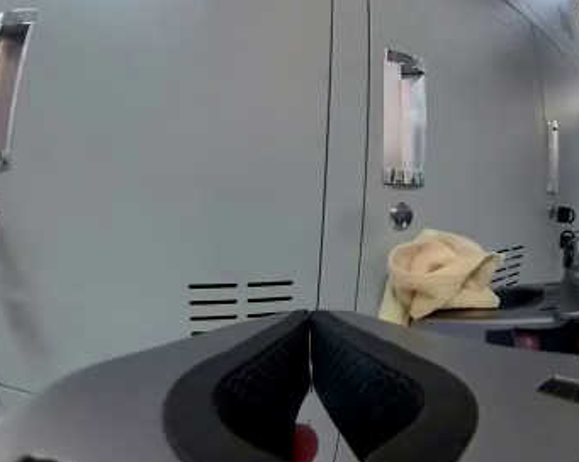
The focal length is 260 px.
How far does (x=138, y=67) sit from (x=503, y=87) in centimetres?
34.0

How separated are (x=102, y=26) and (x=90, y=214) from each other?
0.116 m

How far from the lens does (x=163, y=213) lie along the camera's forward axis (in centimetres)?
14.3

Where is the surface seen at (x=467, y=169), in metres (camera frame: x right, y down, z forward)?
(0.164, -0.052, 0.200)

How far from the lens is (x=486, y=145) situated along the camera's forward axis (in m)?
0.202

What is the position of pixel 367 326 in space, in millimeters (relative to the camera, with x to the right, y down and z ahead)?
(30, 38, 97)

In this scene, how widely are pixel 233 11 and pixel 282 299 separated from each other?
194 mm

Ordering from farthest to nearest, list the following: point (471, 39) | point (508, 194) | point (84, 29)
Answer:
point (508, 194), point (471, 39), point (84, 29)

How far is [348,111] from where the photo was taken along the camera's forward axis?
160mm

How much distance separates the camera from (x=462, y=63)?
0.586ft

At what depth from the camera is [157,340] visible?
15.7 centimetres

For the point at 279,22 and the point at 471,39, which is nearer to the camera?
the point at 279,22

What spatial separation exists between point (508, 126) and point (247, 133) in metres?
0.278

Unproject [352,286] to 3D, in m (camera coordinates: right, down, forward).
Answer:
(0.046, 0.041, 0.186)

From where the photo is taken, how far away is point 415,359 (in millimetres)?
72

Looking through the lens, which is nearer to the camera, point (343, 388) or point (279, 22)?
point (343, 388)

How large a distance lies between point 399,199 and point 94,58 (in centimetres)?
22.9

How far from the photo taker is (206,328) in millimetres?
163

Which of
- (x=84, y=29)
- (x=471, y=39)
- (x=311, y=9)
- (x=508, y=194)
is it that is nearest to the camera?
(x=84, y=29)

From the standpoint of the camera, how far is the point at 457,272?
147 mm

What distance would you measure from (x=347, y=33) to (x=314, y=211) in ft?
0.433

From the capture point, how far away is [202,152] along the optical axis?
14.2 cm

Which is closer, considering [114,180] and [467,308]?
[114,180]
